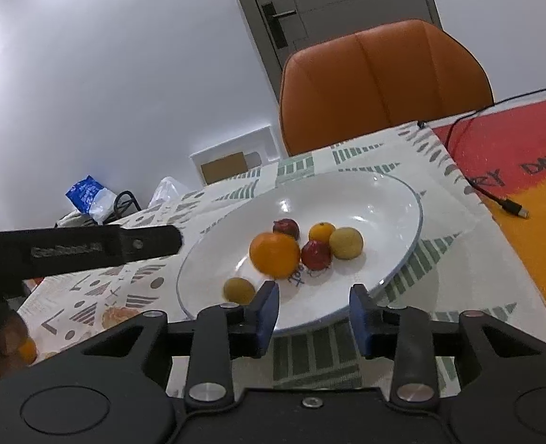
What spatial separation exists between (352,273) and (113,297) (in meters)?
0.278

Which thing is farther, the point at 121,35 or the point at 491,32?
the point at 121,35

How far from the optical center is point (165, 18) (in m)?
1.539

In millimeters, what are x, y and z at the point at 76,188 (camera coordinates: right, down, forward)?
(-1177, -186, 1872)

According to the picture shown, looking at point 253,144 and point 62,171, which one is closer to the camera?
point 253,144

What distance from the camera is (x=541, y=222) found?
0.756 feet

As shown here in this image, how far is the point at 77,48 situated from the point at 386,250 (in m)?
2.104

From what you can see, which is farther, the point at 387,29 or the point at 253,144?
the point at 253,144

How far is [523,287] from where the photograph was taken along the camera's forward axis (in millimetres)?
176

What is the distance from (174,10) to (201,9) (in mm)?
150

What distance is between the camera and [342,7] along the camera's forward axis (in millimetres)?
1427

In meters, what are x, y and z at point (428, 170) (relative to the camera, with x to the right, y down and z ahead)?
(0.163, -0.054, 0.344)

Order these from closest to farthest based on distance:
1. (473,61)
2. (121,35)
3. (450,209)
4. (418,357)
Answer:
(418,357)
(450,209)
(473,61)
(121,35)

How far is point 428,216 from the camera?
288 mm

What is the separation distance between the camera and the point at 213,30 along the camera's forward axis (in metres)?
1.555

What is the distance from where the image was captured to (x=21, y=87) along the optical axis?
5.793 feet

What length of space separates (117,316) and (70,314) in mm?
122

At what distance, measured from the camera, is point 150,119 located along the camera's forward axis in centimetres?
181.6

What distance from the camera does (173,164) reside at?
1.926 metres

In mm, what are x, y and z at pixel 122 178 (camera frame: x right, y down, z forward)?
(-914, -254, 2001)

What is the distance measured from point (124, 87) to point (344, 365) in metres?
1.944

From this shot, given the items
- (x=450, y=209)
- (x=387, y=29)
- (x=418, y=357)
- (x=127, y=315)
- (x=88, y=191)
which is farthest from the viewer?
(x=88, y=191)

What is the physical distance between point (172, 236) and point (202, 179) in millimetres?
1740
